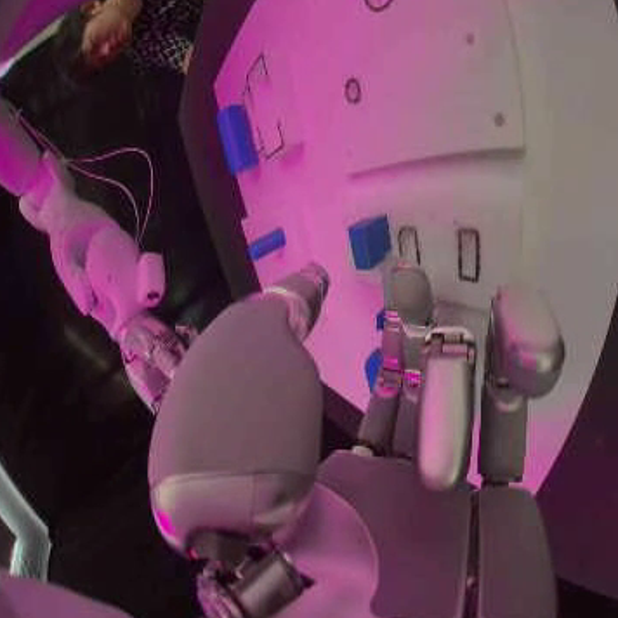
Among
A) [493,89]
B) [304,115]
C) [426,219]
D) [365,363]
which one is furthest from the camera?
[365,363]

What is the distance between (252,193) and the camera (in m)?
0.293

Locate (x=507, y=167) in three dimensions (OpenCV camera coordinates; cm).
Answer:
(8.8, -5.3, 7.5)

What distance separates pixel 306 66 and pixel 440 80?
102mm

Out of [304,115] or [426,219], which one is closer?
[426,219]

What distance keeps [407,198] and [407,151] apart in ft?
0.077

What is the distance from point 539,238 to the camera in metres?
0.074

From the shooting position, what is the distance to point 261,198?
0.908 feet

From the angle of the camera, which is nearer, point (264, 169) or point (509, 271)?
point (509, 271)

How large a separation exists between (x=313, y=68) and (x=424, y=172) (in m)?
0.100

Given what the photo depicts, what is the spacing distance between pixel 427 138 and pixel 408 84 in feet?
0.082

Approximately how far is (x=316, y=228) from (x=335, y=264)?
0.103 feet

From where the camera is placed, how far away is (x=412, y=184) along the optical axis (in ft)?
0.392

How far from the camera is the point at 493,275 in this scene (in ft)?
0.316

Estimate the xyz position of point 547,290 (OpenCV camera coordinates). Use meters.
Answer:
(0.116, -0.008, 0.077)

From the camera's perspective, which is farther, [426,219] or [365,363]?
[365,363]

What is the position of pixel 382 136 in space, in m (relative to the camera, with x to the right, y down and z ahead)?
(0.039, -0.079, 0.117)

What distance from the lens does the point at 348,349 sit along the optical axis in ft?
0.873

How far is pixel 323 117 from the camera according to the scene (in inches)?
5.78

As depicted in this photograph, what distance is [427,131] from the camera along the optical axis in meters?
0.095

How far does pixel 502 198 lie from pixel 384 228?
0.073 meters

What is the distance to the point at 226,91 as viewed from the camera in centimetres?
24.8

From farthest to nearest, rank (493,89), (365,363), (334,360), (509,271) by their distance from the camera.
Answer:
1. (334,360)
2. (365,363)
3. (509,271)
4. (493,89)
